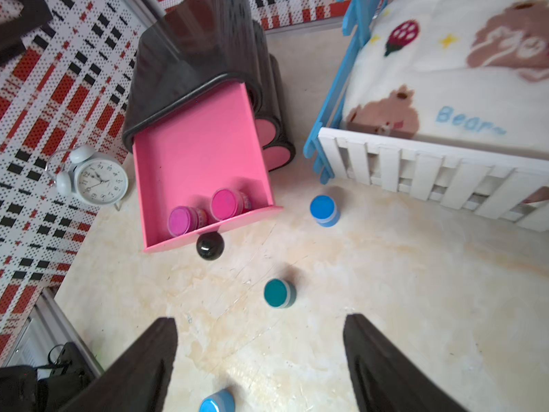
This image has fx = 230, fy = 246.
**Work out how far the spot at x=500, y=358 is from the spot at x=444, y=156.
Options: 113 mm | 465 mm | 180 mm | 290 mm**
180 mm

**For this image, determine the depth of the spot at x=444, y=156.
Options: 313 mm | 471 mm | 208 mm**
208 mm

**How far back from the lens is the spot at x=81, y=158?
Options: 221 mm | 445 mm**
445 mm

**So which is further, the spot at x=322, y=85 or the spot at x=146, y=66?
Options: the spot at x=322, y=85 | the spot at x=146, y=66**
the spot at x=322, y=85

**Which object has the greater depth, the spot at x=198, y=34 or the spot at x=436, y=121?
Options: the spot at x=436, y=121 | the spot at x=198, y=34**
the spot at x=198, y=34

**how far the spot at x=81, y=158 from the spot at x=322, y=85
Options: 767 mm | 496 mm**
496 mm

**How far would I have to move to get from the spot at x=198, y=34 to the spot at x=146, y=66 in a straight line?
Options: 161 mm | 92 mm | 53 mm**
92 mm

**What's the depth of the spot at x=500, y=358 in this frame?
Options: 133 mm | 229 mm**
229 mm

